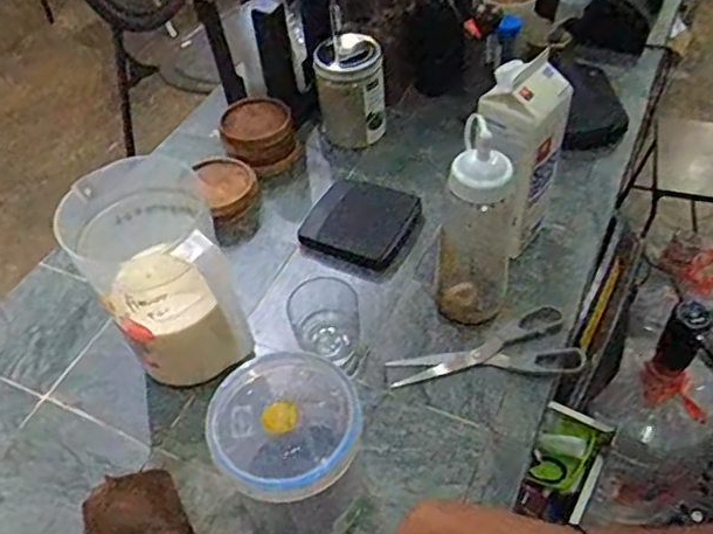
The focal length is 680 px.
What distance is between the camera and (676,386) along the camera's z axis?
1.305 m

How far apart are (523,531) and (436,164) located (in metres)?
0.668

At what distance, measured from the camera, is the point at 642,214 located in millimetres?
2487

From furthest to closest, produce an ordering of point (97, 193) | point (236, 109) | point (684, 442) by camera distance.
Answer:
point (684, 442) → point (236, 109) → point (97, 193)

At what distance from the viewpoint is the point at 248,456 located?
0.505 m

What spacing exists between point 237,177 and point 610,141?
512mm

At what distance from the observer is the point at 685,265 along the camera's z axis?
146.0cm

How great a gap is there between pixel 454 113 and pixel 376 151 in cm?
16.0

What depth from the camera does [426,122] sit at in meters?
1.049

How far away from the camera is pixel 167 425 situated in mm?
703

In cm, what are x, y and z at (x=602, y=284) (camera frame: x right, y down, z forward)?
(45.0, 3.2, 125.2)

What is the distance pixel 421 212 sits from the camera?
887mm

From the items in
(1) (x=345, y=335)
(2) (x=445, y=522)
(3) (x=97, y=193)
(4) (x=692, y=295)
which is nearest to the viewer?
(2) (x=445, y=522)

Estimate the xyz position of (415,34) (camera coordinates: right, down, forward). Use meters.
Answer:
(0.087, -0.342, 1.007)

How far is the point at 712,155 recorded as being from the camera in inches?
76.88

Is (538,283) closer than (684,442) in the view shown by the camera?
Yes

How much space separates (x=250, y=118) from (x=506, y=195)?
455 mm

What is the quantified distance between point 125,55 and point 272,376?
1291mm

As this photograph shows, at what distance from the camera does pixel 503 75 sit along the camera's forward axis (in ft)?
2.296

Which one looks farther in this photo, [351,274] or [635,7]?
[635,7]

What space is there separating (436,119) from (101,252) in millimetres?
581

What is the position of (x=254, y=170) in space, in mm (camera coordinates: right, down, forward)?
(-140, -132, 934)

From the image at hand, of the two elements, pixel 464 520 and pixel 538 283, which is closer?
pixel 464 520
